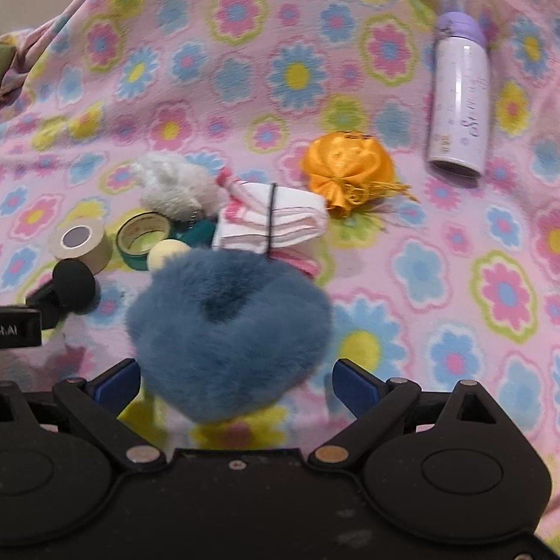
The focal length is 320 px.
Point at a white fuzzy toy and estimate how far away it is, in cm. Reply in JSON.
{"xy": [174, 185], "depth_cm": 22.7}
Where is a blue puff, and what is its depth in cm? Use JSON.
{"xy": [228, 332], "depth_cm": 14.7}
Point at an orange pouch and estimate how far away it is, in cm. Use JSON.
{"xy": [350, 170], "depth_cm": 23.3}
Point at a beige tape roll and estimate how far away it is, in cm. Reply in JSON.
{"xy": [82, 244], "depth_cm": 23.1}
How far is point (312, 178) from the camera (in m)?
0.250
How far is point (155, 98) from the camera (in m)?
0.315
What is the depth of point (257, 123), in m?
0.320
